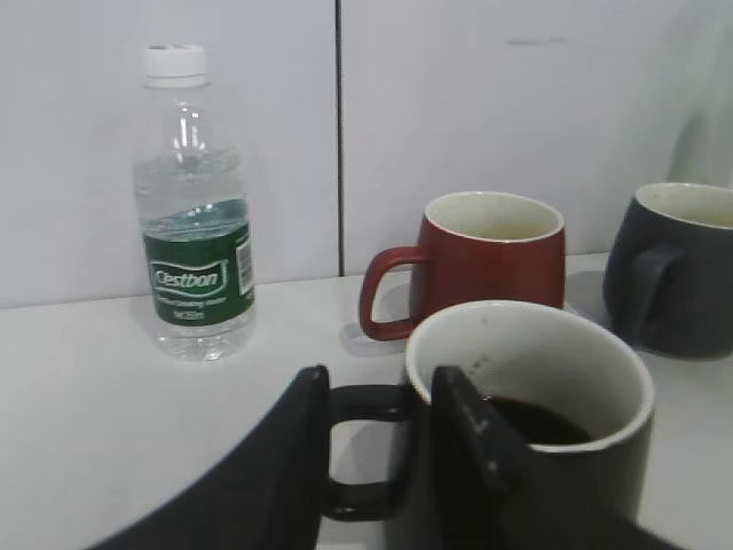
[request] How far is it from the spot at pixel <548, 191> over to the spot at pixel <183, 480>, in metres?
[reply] 0.339
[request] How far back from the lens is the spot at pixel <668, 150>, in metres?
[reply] 0.462
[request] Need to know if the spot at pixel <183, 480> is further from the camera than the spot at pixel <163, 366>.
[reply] No
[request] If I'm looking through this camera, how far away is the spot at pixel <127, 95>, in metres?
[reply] 0.354
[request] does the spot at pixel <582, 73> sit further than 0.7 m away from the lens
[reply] No
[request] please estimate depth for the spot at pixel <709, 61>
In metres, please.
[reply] 0.436
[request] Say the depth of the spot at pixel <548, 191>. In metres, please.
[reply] 0.454
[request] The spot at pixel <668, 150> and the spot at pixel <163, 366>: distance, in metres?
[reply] 0.415
